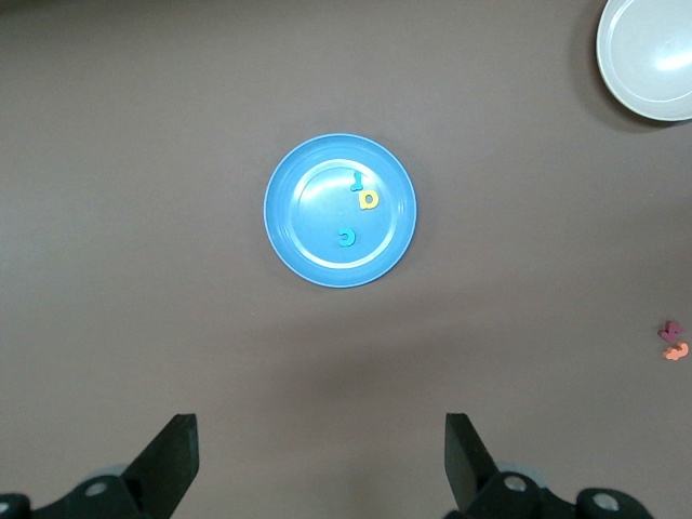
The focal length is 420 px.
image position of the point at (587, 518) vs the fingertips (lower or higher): lower
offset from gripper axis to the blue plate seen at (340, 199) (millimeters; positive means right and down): -3, -113
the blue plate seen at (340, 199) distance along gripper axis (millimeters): 405
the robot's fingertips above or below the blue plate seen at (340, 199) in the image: below
